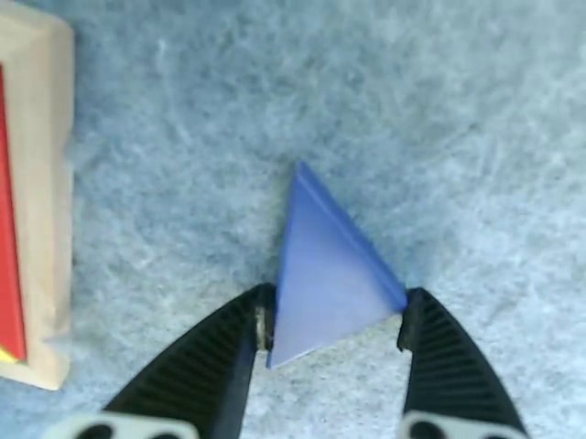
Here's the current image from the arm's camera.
1. As seen in the photo, which lies farther from the camera: the point at (94, 65) or the point at (271, 322)?
point at (271, 322)
2. Say how far the point at (43, 88) is from the blue triangle at (330, 264). Use millimeters. Digits only.
73
3. Measure how far the point at (94, 65) and the point at (402, 158) are from each other. Use millimeters. Digits only.
71
4. How far is the blue triangle at (330, 264) from where the picture was taken (millimeters)? Digits only.
103
5. What's the camera's distance to the point at (402, 158) (millimeters)? Digits only.
94
6. I want to know how far the point at (532, 375) is from the camera. Use millimeters. Digits only.
125
